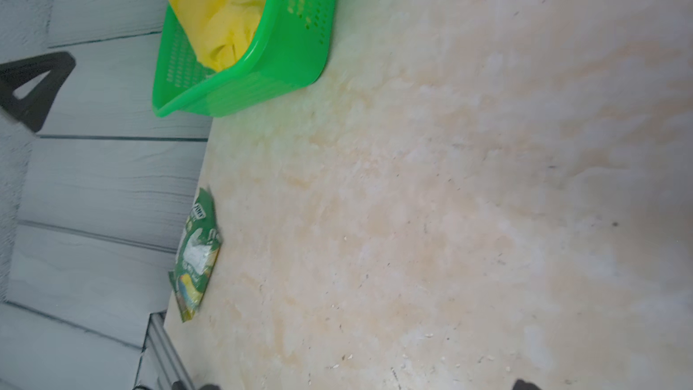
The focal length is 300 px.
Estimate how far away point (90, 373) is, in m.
0.600
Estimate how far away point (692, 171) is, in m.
0.148
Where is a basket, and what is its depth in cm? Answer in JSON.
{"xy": [299, 26], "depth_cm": 30.9}
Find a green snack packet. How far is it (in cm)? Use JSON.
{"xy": [195, 253], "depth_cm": 48.5}
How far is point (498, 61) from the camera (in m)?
0.223
